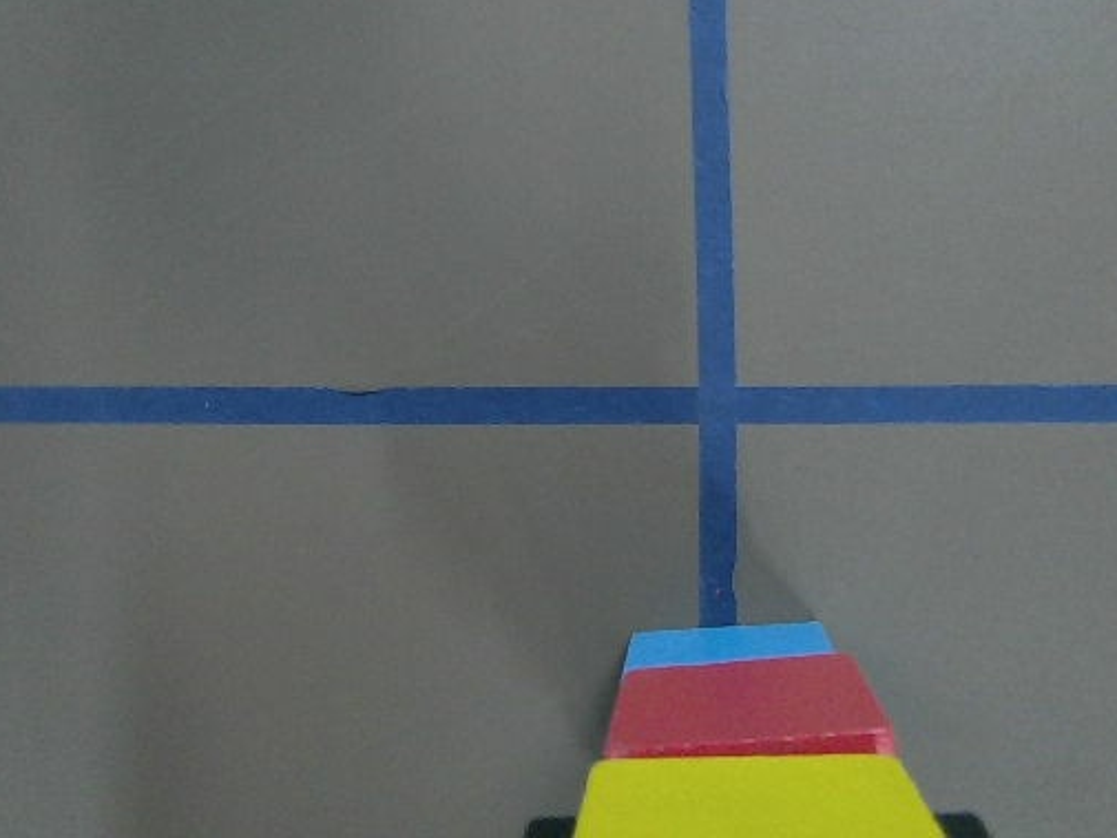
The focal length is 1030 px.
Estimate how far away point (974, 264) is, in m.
0.273
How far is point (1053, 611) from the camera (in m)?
0.269
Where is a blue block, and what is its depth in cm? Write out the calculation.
Pixel: (742, 640)
Endpoints: (627, 653), (825, 634)
Size in pixels = √((825 - 627)² + (653 - 634)²) = 199 px
Real size ≈ 5.0 cm
Distance from the camera = focal length · real size / size in pixels = 1030 · 5.0 / 199 = 25.9 cm
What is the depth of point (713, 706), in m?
0.206
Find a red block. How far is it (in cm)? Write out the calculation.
Pixel: (773, 706)
Endpoints: (615, 707), (878, 705)
Size in pixels = √((878 - 615)² + (707 - 705)²) = 263 px
Real size ≈ 5.2 cm
Distance from the camera = focal length · real size / size in pixels = 1030 · 5.2 / 263 = 20.4 cm
